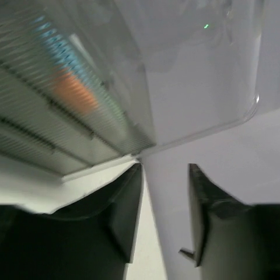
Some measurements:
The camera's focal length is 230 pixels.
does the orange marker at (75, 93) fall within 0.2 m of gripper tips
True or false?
true
